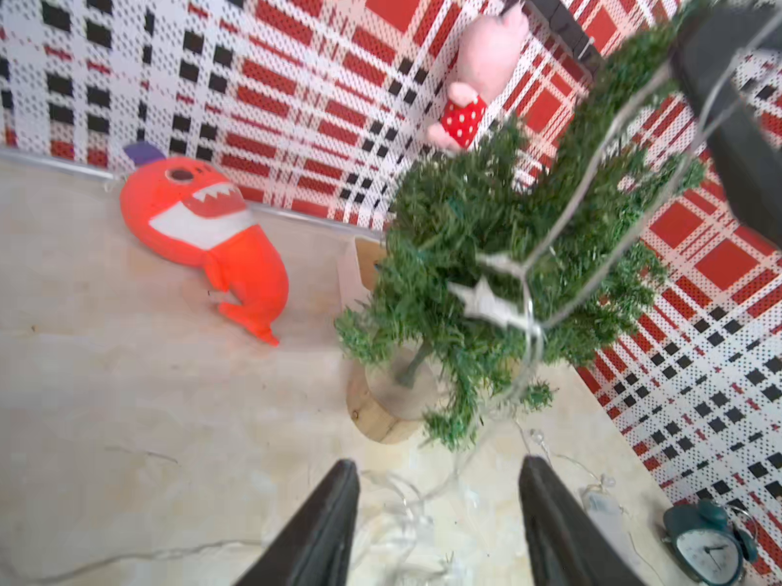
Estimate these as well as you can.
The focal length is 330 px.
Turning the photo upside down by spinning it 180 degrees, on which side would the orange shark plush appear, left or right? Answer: right
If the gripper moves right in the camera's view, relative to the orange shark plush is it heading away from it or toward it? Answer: away from it
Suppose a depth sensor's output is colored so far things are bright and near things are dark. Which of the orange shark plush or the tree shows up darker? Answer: the tree
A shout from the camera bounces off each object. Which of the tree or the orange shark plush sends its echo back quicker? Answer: the tree
